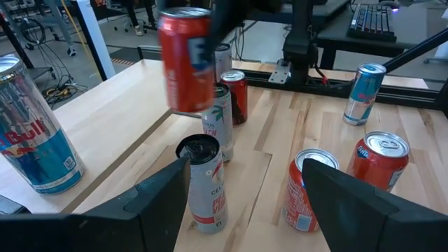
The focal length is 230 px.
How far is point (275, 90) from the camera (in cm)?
69.2
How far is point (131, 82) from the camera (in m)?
0.461
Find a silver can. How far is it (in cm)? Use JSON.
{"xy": [217, 115], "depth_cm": 39.3}
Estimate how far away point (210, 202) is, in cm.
30.1
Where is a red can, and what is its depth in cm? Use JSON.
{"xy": [380, 157], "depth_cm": 30.0}
